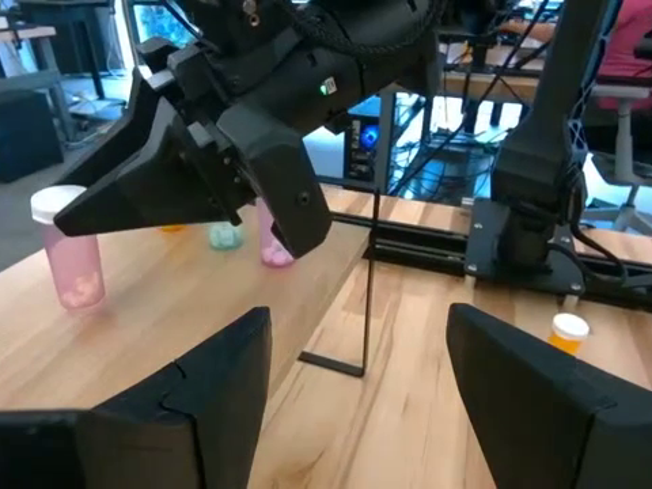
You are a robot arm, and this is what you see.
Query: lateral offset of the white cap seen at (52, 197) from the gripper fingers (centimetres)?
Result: left 13.3 centimetres
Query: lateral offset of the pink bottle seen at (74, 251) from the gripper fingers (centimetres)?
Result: left 13.2 centimetres
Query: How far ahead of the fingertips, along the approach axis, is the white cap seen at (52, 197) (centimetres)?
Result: 10.0 centimetres
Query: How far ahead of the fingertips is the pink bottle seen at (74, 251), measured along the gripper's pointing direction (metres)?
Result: 0.106 metres
